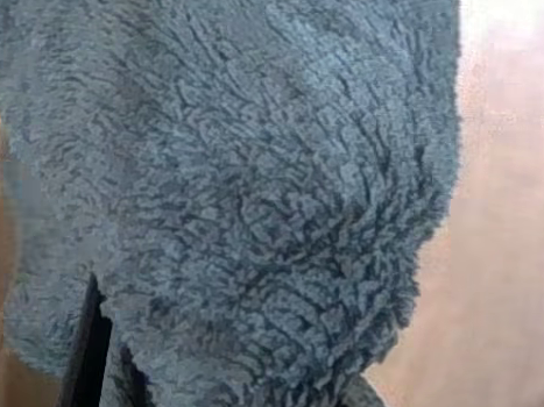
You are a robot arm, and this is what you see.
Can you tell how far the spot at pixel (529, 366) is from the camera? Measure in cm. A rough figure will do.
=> 57 centimeters
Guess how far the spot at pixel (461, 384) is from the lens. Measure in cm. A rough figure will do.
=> 56 centimeters
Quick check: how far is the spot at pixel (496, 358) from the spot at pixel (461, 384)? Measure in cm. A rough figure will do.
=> 3 centimeters
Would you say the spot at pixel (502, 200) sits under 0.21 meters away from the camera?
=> no
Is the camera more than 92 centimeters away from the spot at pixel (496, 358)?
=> no
